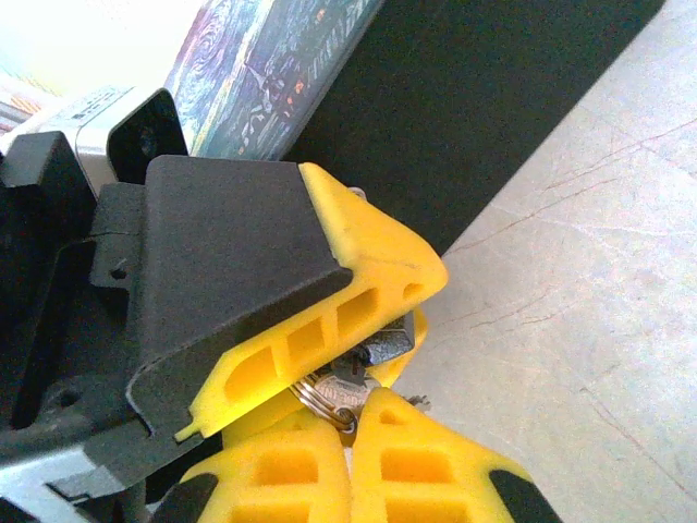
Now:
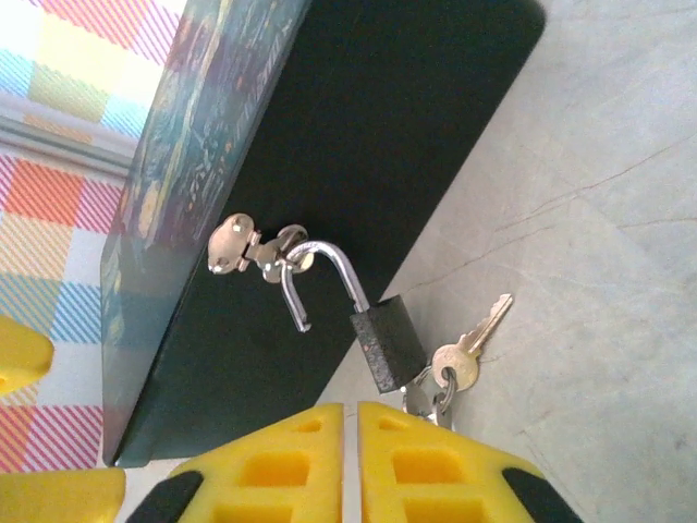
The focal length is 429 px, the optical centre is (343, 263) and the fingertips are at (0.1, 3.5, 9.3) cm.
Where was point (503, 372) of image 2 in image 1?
[559, 329]
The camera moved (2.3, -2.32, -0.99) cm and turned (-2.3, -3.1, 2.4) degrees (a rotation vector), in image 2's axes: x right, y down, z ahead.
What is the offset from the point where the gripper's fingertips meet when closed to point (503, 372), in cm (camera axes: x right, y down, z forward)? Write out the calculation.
Match in image 1: (559, 329)
Lens distortion: small
Without the rotation = (559, 329) rotated by (2.3, 3.1, -2.4) degrees = (590, 303)
Parallax in x = 590 - 503 = 87 px
Pixels from centre = 590 - 343 = 247 px
Depth = (focal length * move right - pixels from centre * move ahead) / parallax = (429 * 2.3 - 247 * (-0.99)) / 87 = (986.7 - (-244.53)) / 87 = 1231.23 / 87 = 14.2 cm
Right of the camera = (x - centre x) * depth / focal length = (503 - 343) * 14.2 / 429 = 5.3 cm
Down from the camera = (y - centre y) * depth / focal length = (372 - 263) * 14.2 / 429 = 3.6 cm
From the fingertips = (right, down, depth) - fingertips = (5.3, 3.6, 14.2) - (0.1, 3.5, 9.3) = (5.2, 0.1, 4.9) cm
Between the fingers? no
